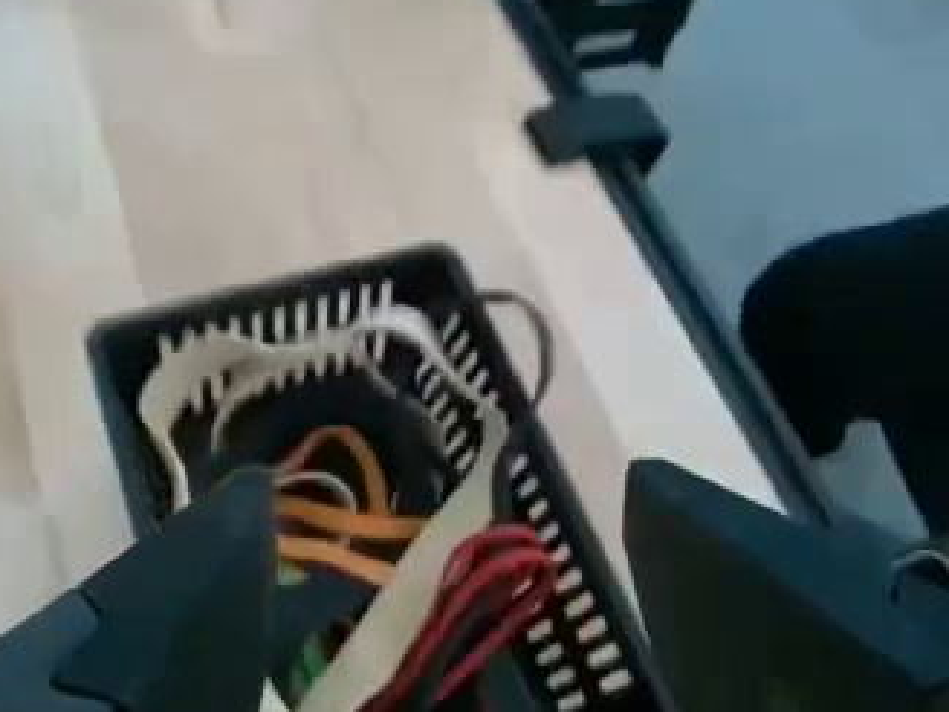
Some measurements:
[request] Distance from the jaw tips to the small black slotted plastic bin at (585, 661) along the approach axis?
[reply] 10.5 centimeters from the fingertips.
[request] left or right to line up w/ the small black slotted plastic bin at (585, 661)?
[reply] The small black slotted plastic bin at (585, 661)? right.
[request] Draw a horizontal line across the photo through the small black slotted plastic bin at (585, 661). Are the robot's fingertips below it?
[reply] No.
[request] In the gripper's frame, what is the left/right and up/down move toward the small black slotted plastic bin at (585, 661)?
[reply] It's 5.0 centimeters right and 11.1 centimeters down.
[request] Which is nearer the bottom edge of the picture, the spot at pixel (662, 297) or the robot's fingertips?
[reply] The robot's fingertips are closer to the bottom edge than the spot at pixel (662, 297).
